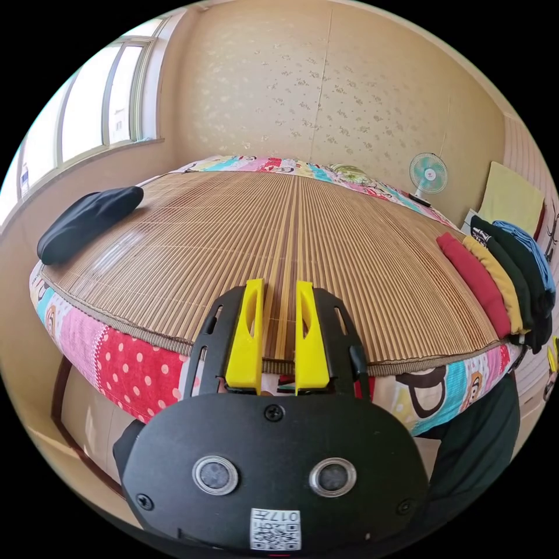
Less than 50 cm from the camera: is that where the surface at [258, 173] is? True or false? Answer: false
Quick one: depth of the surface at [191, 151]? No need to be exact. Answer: 127 cm
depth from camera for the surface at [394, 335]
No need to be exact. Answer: 17 cm
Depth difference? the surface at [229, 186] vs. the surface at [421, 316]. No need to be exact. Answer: 35 cm
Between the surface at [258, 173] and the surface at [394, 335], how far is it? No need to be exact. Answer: 90 cm
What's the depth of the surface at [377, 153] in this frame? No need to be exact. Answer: 114 cm
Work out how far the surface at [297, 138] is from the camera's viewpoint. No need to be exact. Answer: 118 cm
